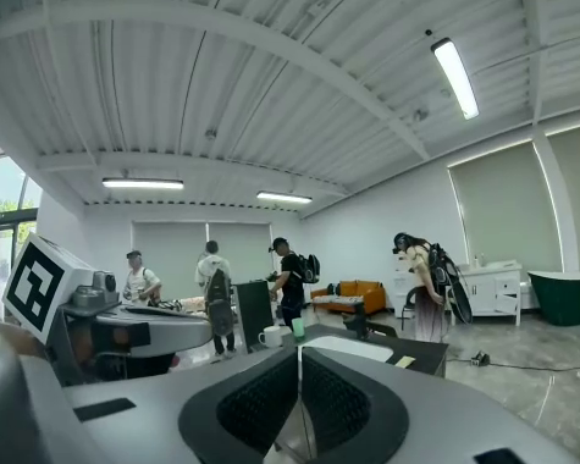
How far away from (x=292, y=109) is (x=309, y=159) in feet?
3.708

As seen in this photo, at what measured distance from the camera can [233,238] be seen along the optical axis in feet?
15.406

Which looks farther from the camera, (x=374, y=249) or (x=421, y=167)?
(x=374, y=249)

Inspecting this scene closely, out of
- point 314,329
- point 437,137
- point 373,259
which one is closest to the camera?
point 314,329

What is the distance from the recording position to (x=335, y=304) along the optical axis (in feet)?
12.342

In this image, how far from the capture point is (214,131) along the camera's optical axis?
2169mm

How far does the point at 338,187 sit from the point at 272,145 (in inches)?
78.84

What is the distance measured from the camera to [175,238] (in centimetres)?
398.6

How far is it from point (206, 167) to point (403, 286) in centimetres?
375.8

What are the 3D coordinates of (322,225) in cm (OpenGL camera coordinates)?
(89.8, 19.2, -503.1)

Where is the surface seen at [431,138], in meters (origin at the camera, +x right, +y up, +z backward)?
(2.253, 1.597, -2.422)

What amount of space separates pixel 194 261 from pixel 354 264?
3757mm

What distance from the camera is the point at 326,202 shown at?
15.731 feet

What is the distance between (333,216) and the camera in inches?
186.46

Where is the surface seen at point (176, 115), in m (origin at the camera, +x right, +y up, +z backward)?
(-1.279, 1.336, -1.789)

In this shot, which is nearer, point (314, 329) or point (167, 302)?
point (314, 329)

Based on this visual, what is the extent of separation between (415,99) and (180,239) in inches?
196.00

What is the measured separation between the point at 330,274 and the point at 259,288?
304.1 cm

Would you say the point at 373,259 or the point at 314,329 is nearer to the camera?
the point at 314,329

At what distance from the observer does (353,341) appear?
2.541 feet

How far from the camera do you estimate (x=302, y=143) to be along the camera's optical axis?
104.06 inches

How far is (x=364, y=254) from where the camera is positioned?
12.780ft

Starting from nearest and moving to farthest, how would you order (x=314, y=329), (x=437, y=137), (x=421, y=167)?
(x=314, y=329) < (x=437, y=137) < (x=421, y=167)
